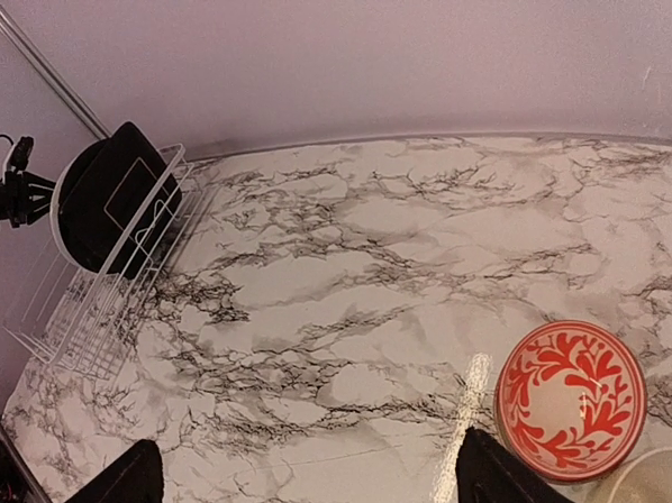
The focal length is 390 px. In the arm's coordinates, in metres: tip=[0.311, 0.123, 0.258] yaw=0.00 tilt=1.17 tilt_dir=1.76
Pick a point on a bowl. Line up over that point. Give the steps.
Bowl: pixel (571, 395)
Spot straight below the gripper: (426, 499)
Offset right in the image: about 0.133 m
Offset up in the image: about 0.053 m
Image right, in the arm's axes = (cos(yaw), sin(yaw)) = (cos(0.00), sin(0.00)) = (1.000, 0.000)
Image up, in the arm's axes = (-sin(yaw), cos(yaw)) = (0.000, 1.000)
Move = offset right * image right + offset up * image up = 0.133 * (1.000, 0.000) + 0.053 * (0.000, 1.000) = (0.133, 0.053) m
Target = tip + move = (0.311, 0.123) + (0.133, 0.053) = (0.444, 0.176) m
Distance to move = sqrt(0.133^2 + 0.053^2) = 0.143 m
Lined up already (within 0.02 m)? 0.143 >= 0.02, so no
